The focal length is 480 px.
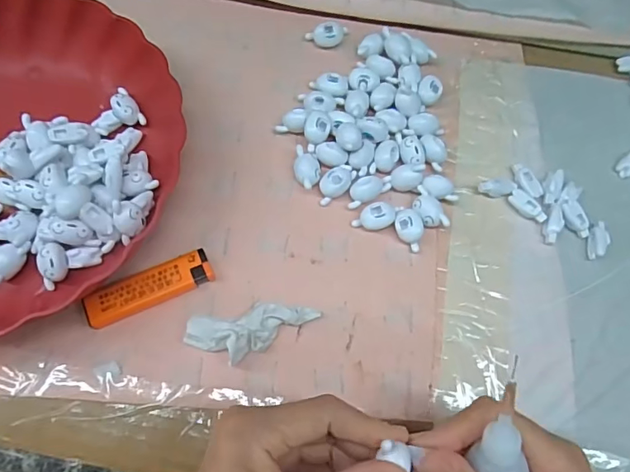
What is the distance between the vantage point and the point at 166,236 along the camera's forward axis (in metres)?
0.324

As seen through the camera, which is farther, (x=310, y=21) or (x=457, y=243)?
(x=310, y=21)

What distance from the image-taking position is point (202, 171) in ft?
1.139

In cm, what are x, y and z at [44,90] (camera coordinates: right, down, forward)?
(-21.1, -11.4, 37.1)

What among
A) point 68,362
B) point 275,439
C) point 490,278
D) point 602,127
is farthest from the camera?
point 602,127

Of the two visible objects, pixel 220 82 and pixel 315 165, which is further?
pixel 220 82

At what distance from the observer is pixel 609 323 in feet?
1.048

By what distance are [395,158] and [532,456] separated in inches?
8.17

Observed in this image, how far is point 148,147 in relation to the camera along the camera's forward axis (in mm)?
347

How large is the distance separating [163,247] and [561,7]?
374 mm

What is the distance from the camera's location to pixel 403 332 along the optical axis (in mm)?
311

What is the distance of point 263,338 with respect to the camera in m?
0.295

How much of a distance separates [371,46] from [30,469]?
0.371 metres

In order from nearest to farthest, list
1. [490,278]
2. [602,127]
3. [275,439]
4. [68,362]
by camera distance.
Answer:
[275,439], [68,362], [490,278], [602,127]

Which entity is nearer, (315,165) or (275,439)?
(275,439)

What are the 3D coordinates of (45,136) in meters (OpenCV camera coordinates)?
(-0.178, -0.066, 0.314)

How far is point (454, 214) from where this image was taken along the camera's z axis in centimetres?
34.3

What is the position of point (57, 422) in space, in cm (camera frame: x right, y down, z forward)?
(-15.3, 11.1, 28.2)

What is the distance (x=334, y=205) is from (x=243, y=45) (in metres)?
0.164

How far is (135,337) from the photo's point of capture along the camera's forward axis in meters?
0.297

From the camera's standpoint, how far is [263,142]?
14.12 inches

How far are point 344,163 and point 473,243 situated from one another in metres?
0.107

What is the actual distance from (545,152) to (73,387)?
0.369 m
